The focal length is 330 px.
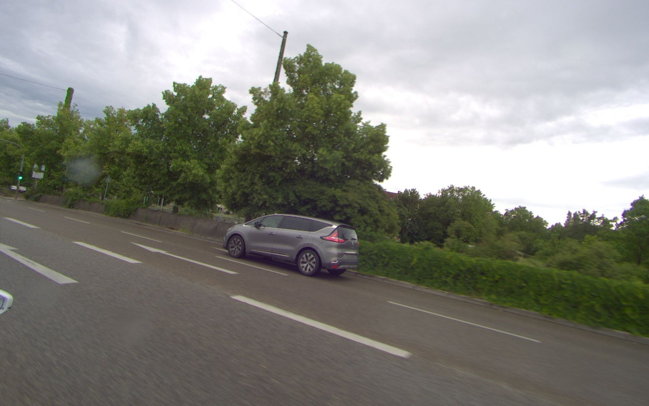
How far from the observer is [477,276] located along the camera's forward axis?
999 centimetres

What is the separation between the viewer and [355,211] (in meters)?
13.2

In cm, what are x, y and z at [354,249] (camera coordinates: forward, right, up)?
(919, 79, -98)

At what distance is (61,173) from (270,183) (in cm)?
2753

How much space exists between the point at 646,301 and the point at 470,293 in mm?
3962

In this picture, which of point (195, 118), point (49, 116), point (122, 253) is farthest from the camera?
point (49, 116)

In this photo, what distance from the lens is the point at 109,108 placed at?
2700 cm

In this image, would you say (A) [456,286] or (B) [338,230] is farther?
(A) [456,286]

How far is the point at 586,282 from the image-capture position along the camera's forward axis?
8788 millimetres

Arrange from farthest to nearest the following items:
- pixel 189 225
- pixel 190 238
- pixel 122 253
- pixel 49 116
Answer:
pixel 49 116 > pixel 189 225 > pixel 190 238 > pixel 122 253

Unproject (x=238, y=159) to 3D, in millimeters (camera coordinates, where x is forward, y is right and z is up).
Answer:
(15110, -3945, 2286)

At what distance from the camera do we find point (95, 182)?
2764 cm

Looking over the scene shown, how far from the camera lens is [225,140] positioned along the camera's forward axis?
20673 millimetres

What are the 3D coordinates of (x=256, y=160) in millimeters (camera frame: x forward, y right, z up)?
(15211, -3161, 2277)

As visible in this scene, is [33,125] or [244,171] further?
[33,125]

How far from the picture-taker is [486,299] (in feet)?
31.4

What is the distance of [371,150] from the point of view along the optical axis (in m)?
14.3

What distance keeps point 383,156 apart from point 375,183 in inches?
81.6

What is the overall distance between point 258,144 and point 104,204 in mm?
16256

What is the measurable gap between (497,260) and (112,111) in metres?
29.7

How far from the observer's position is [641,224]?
116 ft

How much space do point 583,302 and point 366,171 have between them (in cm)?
880

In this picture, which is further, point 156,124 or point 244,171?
point 156,124
